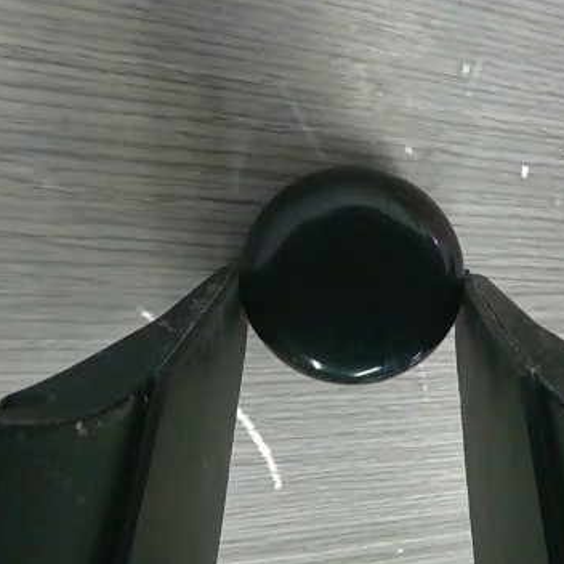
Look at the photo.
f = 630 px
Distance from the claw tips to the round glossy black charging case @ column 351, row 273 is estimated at 2.0 cm.
